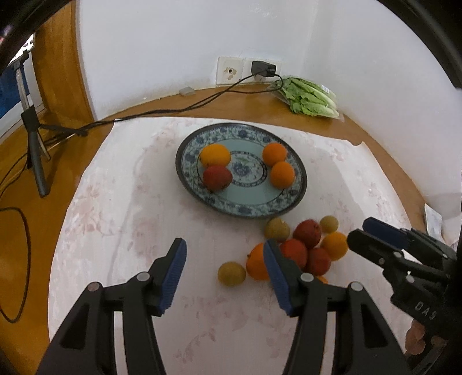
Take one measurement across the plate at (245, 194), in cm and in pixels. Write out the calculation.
Real size ~ 17.3 cm
Edge pixels: (176, 152), (306, 188)
Apparent size = sqrt((306 - 176)**2 + (188 - 152)**2) = 135 px
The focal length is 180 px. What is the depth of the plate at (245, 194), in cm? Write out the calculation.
Distance = focal length * real size / apparent size = 180 * 17.3 / 135 = 23.1 cm
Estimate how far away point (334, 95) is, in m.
0.425
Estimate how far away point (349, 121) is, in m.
0.469
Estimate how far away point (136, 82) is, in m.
0.300
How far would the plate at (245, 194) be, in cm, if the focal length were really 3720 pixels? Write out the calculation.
Distance = focal length * real size / apparent size = 3720 * 17.3 / 135 = 476.7 cm
